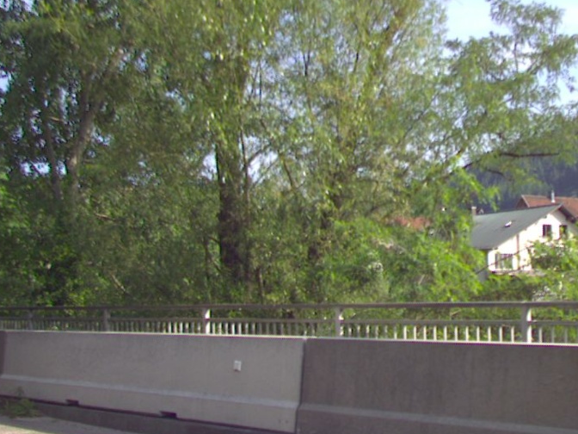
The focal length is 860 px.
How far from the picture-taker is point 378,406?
7.35 metres

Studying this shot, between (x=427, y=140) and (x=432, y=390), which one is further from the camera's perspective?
(x=427, y=140)

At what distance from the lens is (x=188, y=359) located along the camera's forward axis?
9.33 metres

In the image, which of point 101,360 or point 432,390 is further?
point 101,360

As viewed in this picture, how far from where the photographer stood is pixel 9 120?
10.5 meters

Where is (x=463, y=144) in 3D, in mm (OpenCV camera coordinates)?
(2895, -1159, 14132)

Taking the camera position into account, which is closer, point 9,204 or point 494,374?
point 494,374

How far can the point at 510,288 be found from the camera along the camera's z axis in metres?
9.42

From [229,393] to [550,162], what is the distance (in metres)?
9.41

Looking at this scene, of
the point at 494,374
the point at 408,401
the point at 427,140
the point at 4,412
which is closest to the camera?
the point at 494,374

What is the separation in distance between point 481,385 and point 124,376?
4.91m

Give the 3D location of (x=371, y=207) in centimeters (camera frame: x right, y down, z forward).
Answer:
(138, -15, 1414)

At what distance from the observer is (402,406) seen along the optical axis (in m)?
7.16

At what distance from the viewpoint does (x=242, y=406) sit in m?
8.49

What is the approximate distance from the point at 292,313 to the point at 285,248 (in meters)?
1.43

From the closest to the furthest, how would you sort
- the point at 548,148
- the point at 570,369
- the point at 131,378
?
1. the point at 570,369
2. the point at 131,378
3. the point at 548,148

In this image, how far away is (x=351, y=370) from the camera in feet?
25.1

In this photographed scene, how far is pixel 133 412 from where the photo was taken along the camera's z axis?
9800 millimetres

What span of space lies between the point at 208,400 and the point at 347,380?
190 centimetres

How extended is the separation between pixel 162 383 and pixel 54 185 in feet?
14.3

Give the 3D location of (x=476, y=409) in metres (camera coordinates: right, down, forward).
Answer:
(1.50, 1.49, 6.68)

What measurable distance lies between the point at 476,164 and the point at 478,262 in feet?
15.3

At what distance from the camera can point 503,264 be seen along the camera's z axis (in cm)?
1013
